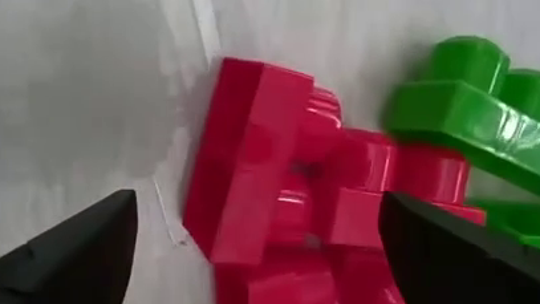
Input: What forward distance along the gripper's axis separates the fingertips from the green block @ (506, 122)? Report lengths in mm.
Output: 50 mm
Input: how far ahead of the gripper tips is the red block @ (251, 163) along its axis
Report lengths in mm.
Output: 34 mm
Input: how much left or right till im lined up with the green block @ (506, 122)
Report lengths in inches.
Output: right 3.7 in
